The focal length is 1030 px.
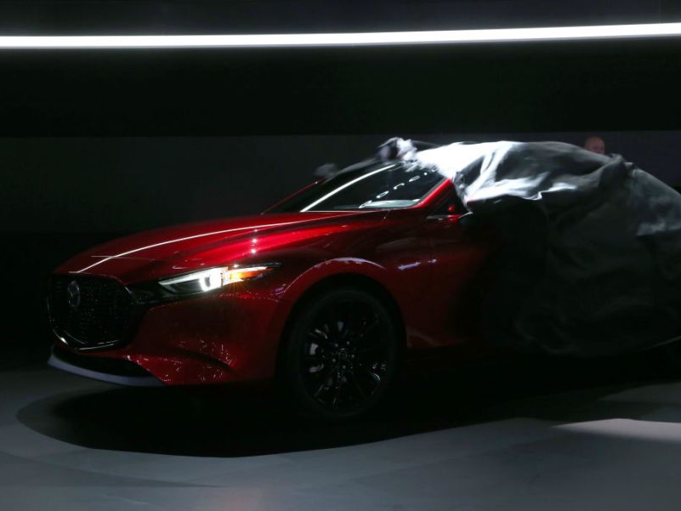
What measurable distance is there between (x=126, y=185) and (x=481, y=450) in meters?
6.88

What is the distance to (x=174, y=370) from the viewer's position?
494cm

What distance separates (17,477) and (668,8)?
7658mm

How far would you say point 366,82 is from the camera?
10.7 m

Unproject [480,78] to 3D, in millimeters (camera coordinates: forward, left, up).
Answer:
(10721, -1452, 1831)

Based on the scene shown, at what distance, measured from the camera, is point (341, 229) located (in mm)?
5489

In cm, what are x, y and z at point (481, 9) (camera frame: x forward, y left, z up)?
(990, -135, 235)

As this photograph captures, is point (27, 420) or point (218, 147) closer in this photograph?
point (27, 420)

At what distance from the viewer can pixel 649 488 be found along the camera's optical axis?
4258mm

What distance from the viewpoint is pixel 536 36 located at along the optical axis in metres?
9.90

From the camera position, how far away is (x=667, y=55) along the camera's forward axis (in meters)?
10.4

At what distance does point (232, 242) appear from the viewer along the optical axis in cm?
522

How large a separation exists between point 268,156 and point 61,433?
19.2 ft

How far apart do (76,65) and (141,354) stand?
6.40m

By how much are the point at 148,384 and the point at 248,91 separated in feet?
20.6

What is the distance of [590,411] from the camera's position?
590cm

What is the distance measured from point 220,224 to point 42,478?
1791mm

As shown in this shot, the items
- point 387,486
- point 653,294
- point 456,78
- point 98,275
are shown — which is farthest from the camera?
point 456,78

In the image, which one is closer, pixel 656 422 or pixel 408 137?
pixel 656 422

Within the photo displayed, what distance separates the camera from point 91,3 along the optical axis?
9.92 metres

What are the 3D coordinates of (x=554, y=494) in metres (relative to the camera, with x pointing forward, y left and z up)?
(4.17, -0.86, -0.96)

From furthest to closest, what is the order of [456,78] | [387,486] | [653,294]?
[456,78], [653,294], [387,486]

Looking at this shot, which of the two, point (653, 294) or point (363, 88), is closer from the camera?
point (653, 294)
